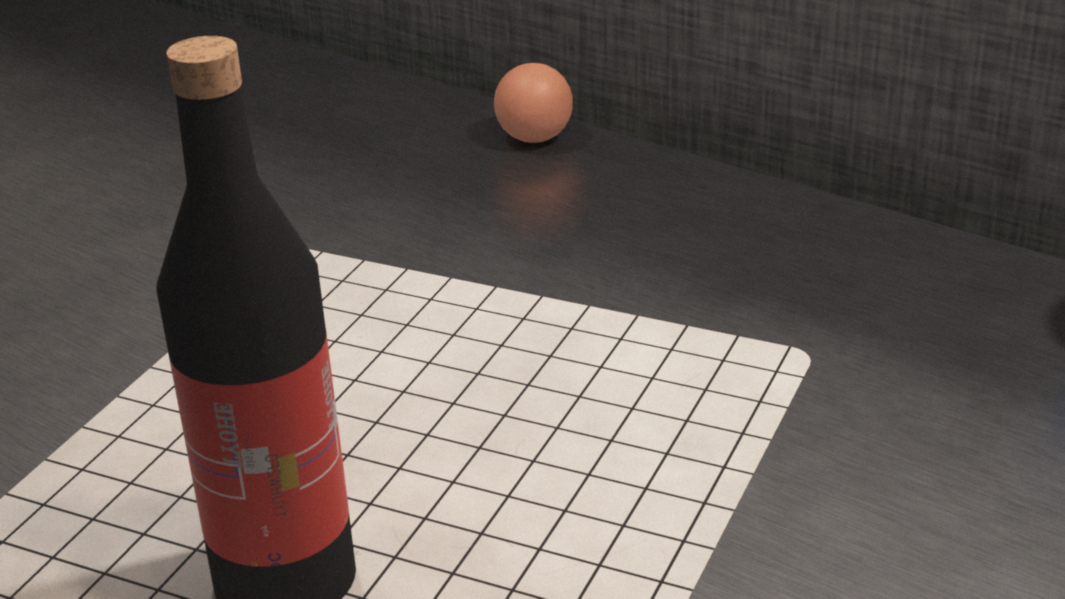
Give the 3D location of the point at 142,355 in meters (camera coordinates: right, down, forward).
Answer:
(-0.256, 0.037, 1.019)

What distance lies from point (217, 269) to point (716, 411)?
36.2 cm

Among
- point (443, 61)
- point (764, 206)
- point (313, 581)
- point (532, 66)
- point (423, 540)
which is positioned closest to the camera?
point (313, 581)

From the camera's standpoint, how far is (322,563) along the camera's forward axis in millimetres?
789

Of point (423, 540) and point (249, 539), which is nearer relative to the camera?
point (249, 539)

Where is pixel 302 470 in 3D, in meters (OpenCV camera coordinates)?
(-0.112, 0.084, 0.755)

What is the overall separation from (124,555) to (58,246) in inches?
14.70

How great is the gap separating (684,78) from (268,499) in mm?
649

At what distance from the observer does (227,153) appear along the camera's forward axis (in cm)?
68.3

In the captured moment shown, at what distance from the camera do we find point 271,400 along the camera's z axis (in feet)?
2.384

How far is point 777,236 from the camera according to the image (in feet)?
3.687

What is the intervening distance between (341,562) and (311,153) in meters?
0.538

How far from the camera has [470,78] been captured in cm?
143.3

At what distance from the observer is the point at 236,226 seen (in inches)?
27.35

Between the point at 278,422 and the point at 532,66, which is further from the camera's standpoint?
the point at 532,66

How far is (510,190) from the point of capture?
47.25 inches

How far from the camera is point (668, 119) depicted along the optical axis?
1.311 metres
